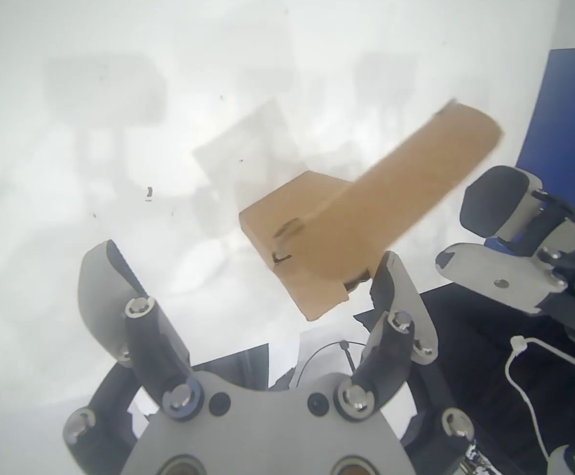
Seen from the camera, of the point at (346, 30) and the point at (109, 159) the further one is the point at (346, 30).
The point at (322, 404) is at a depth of 58 mm.
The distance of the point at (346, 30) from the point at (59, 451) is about 2058 mm.
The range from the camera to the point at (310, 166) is 224 mm.
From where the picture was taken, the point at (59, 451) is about 1030 mm away.
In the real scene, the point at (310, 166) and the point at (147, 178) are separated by 142 mm, point to point.
